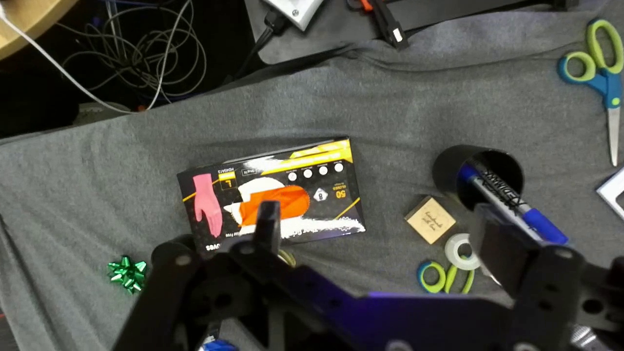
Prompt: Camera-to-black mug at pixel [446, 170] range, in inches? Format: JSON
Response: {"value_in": 18.4}

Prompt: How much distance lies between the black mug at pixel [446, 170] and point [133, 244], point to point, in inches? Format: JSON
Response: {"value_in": 18.9}

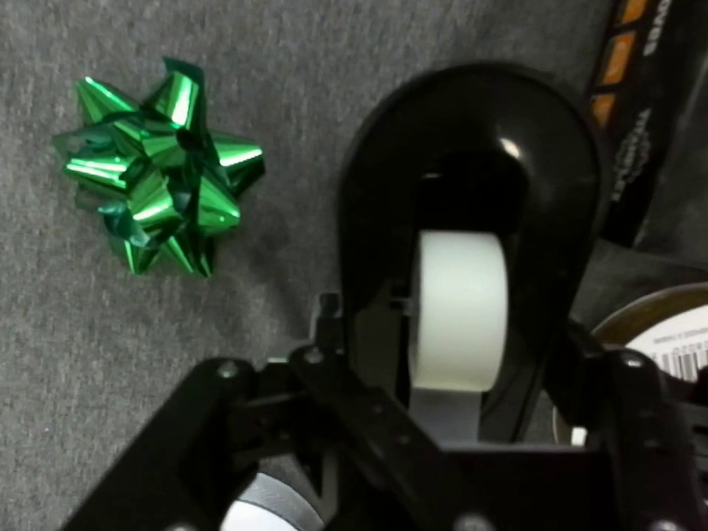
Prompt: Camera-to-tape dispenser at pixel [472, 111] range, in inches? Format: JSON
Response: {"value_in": 4.6}

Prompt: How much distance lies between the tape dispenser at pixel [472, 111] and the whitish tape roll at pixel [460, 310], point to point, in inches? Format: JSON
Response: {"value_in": 1.8}

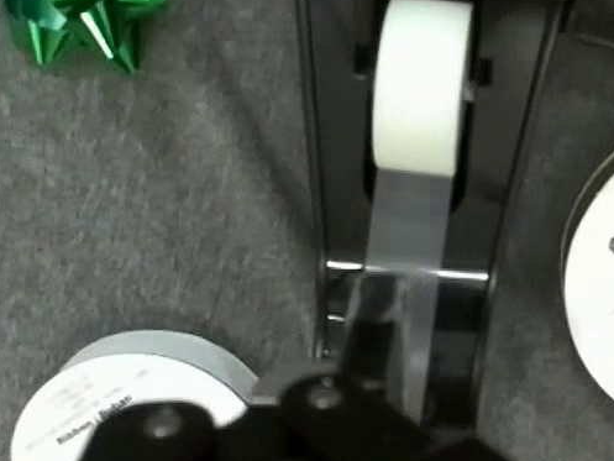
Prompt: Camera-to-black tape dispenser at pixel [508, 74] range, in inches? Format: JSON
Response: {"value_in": 8.2}

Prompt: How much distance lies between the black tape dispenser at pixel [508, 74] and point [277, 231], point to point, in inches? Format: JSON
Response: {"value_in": 4.2}

